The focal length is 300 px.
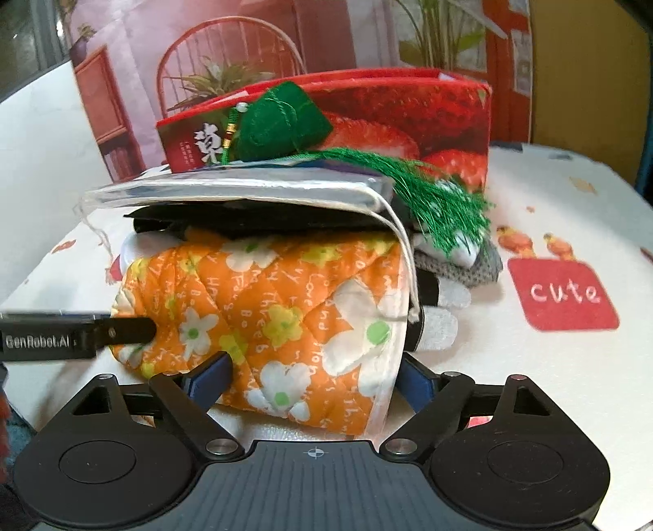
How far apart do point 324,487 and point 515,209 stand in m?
0.337

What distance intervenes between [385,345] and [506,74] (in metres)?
0.696

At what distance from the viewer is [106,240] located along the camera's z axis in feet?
1.201

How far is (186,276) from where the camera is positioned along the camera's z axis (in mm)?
152

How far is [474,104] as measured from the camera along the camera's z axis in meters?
0.185

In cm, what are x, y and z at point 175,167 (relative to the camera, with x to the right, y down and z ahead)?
(-15.0, -12.6, 28.7)

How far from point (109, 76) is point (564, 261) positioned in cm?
111.3

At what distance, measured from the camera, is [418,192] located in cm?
16.7

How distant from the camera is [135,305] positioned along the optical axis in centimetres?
16.1

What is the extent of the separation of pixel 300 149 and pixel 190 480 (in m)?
0.204

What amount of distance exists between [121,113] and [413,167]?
37.33 inches

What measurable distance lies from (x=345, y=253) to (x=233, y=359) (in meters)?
0.073

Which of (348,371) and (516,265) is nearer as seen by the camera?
(348,371)

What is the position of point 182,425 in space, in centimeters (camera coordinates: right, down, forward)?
(-3.1, 3.3, 6.2)

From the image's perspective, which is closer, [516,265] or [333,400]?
[333,400]

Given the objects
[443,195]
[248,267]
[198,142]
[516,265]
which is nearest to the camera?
[248,267]

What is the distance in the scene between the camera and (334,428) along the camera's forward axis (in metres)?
0.128

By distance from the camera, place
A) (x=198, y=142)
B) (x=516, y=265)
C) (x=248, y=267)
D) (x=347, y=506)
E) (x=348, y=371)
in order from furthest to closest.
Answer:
1. (x=198, y=142)
2. (x=516, y=265)
3. (x=248, y=267)
4. (x=348, y=371)
5. (x=347, y=506)

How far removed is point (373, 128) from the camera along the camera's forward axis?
8.75 inches

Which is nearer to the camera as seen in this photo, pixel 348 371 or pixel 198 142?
pixel 348 371

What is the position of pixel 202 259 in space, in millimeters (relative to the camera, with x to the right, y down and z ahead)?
(-60, -14, 155)

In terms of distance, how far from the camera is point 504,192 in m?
0.303

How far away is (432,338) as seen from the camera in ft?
0.535
